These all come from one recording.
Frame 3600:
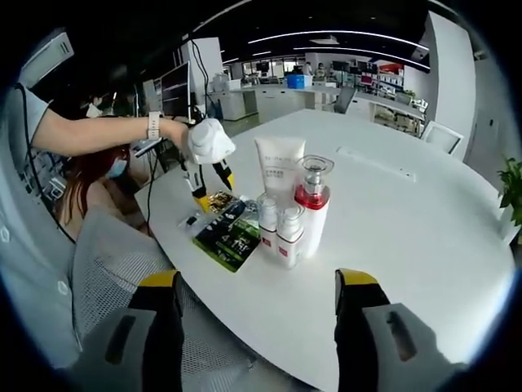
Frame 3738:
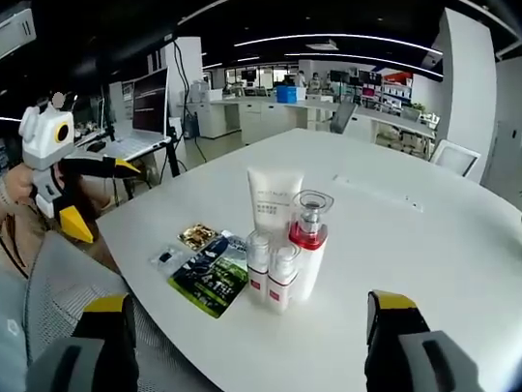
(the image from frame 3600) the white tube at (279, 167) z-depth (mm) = 205
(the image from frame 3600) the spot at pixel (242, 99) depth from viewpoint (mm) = 3340
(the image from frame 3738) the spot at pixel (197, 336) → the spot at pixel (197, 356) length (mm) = 29
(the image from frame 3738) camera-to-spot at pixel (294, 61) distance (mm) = 4907
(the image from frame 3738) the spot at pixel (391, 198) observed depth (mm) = 493
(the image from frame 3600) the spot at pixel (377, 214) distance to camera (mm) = 306
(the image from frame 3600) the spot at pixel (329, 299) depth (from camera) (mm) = 199
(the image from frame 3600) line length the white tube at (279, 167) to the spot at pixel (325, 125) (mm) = 705
